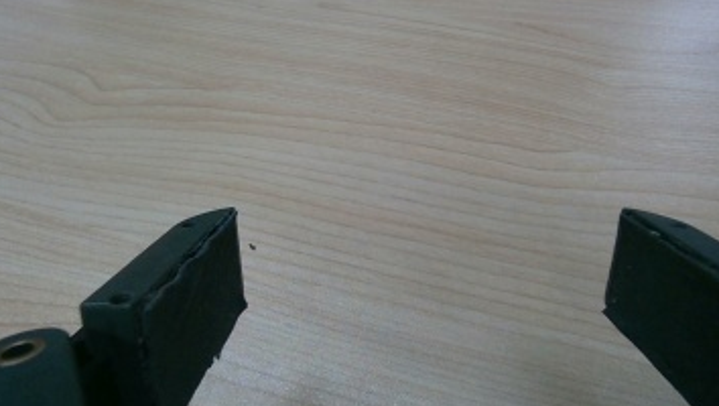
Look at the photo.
the spot at (141, 356) camera depth:
0.062 metres
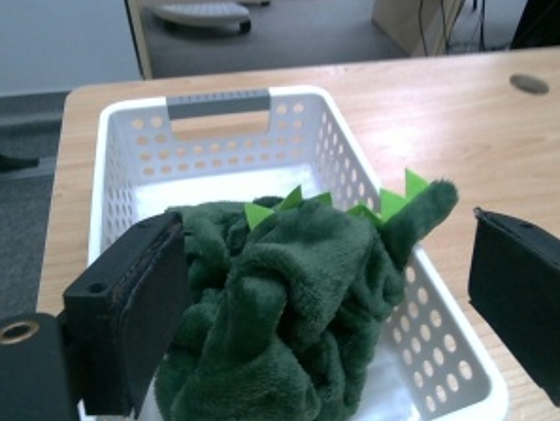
the spot at (230, 50) camera depth:
1.763 metres
